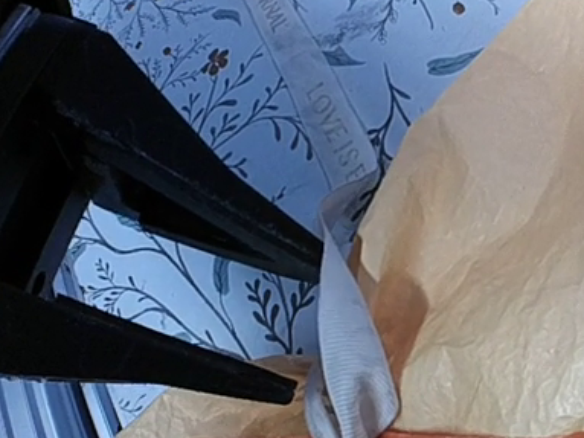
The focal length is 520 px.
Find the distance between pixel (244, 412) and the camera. about 128 mm
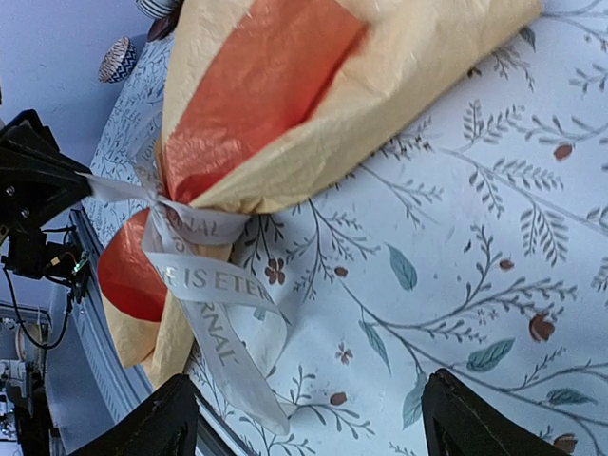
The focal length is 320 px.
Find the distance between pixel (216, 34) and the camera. about 137 mm
